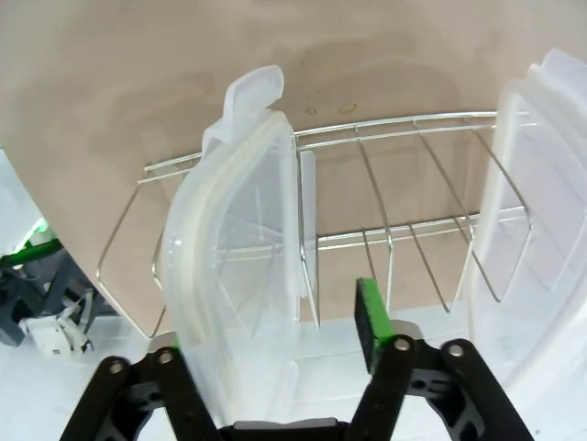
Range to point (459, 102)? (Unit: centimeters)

Approx. 18.5 cm.

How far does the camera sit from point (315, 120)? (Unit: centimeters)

Approx. 20.0 cm.

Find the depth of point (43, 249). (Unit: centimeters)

Approx. 43.1 cm.

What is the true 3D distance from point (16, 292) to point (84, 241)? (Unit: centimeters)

Approx. 225.3 cm.

